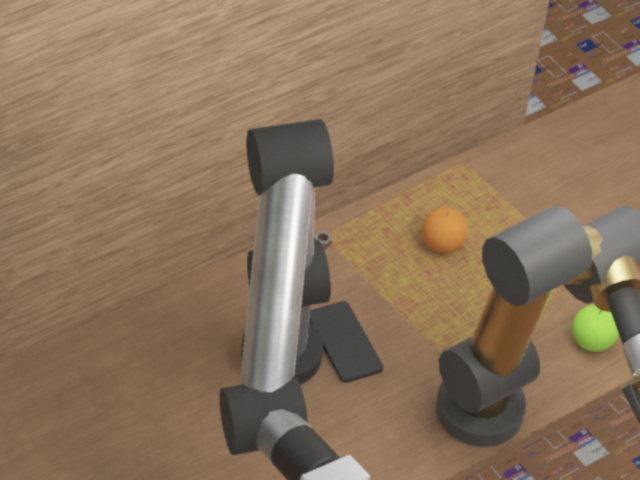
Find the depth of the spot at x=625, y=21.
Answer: about 15.7 ft
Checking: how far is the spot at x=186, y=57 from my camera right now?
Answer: about 10.5 ft
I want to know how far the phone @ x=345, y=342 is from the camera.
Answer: about 10.1 ft
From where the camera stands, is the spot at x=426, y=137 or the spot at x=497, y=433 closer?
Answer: the spot at x=497, y=433
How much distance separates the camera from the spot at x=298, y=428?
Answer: about 8.7 ft
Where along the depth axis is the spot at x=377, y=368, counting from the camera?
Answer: about 10.0 ft
